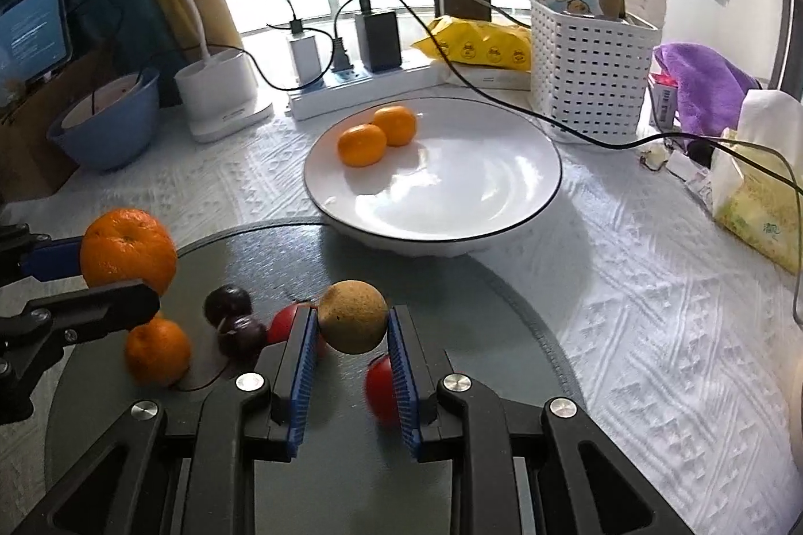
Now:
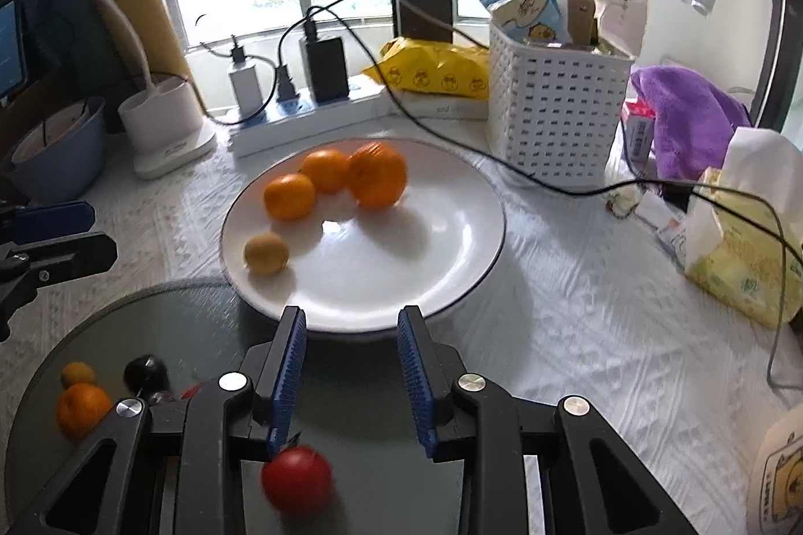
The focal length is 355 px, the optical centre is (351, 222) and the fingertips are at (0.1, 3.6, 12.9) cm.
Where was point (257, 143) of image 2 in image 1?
[316, 107]
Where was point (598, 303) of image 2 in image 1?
[643, 236]
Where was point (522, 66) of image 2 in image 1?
[565, 33]
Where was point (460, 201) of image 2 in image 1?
[519, 148]
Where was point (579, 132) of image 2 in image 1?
[613, 93]
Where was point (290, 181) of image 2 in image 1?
[364, 129]
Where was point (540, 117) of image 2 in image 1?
[580, 79]
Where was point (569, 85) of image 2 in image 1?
[604, 50]
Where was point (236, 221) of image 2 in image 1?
[312, 166]
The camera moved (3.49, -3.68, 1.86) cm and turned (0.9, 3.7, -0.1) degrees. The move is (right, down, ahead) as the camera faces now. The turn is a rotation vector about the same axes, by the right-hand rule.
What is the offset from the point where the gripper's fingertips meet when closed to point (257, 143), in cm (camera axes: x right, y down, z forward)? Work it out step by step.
Same point in image 1: (316, 107)
Lens distortion: too large to triangulate
Depth by eye ≈ 33.7 cm
Right of the camera ≈ -9.3 cm
Down from the camera ≈ -7.9 cm
Offset = (right, down, depth) - fingertips = (-9.3, -7.9, 33.7) - (0.1, 3.6, 12.9) = (-9.4, -11.5, 20.8) cm
Between the fingers? no
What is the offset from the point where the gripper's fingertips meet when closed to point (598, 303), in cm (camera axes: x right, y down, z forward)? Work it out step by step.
Same point in image 1: (643, 236)
Lens distortion: too large to triangulate
Depth by eye ≈ 17.2 cm
Right of the camera ≈ 15.0 cm
Down from the camera ≈ 4.9 cm
Offset = (right, down, depth) - fingertips = (15.0, 4.9, 17.2) - (0.1, 3.6, 12.9) = (14.9, 1.3, 4.3) cm
Between the fingers? no
